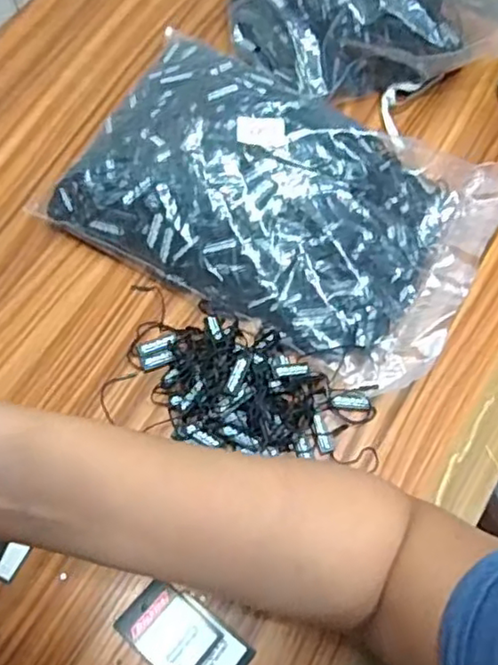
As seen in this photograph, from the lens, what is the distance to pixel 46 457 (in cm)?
22.0

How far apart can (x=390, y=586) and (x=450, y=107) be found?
38.5 cm

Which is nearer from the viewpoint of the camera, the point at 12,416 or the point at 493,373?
the point at 12,416

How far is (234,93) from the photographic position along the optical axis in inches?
17.49

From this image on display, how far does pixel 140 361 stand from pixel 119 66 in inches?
10.19

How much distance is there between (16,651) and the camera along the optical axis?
1.165 feet

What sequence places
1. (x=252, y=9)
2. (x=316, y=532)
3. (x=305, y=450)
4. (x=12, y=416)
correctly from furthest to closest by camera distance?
1. (x=252, y=9)
2. (x=305, y=450)
3. (x=316, y=532)
4. (x=12, y=416)

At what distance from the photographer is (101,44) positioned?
543mm

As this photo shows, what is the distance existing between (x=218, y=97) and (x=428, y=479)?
28.6cm

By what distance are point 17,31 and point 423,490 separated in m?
0.472

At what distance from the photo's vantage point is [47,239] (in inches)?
18.36

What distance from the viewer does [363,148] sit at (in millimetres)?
447

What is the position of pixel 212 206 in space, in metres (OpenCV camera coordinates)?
(-0.023, -0.080, 0.424)

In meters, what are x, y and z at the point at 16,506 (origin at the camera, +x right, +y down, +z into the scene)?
(-0.080, 0.060, 0.218)

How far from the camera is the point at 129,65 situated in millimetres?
536

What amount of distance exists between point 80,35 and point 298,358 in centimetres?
33.0

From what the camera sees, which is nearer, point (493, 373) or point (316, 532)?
point (316, 532)

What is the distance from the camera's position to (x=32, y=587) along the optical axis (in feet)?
1.208

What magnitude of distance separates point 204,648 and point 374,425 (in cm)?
17.2

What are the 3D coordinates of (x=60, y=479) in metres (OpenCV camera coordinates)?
(-0.066, 0.052, 0.222)

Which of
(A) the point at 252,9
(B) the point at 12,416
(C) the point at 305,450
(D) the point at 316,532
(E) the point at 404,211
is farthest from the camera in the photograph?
(A) the point at 252,9

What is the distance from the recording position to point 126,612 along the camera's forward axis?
0.363 m
